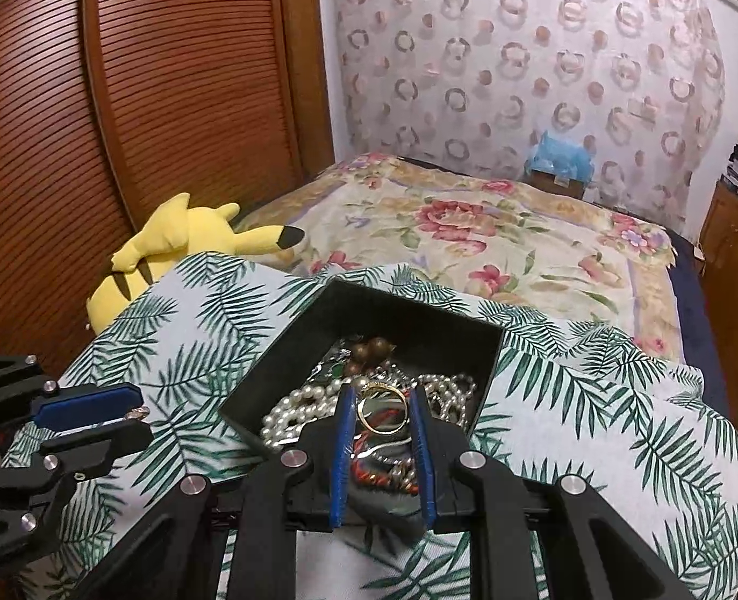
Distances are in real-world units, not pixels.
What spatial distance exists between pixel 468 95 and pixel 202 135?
57.54 inches

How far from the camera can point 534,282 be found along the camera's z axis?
2.445ft

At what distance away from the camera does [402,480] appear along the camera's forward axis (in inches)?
6.76

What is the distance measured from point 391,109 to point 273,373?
6.913 ft

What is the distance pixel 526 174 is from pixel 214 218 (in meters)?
1.649

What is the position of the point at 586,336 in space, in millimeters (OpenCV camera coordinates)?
(392, 62, 502)

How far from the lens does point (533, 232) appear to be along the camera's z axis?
3.021ft

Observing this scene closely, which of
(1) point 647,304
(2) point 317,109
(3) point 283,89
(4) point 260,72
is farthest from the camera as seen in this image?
(2) point 317,109

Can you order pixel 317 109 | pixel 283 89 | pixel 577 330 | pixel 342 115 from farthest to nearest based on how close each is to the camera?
pixel 342 115, pixel 317 109, pixel 283 89, pixel 577 330

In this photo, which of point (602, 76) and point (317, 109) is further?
point (317, 109)

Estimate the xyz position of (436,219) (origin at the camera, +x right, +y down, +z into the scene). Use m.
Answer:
(0.209, -0.254, 1.006)

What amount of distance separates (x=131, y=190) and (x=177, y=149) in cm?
19.0

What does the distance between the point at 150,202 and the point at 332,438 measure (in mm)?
986

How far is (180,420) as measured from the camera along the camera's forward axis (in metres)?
0.224

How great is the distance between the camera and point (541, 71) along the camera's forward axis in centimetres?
128.1

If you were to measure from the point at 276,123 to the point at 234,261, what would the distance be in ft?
3.191

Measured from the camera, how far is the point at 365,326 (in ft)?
0.810

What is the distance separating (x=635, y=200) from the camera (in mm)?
1356

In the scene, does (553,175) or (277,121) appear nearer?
(277,121)

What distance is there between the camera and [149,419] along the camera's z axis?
0.225 m

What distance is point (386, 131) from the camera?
1996 mm

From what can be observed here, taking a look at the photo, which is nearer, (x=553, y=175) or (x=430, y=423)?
(x=430, y=423)

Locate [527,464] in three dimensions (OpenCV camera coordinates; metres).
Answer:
(0.102, 0.106, 0.177)
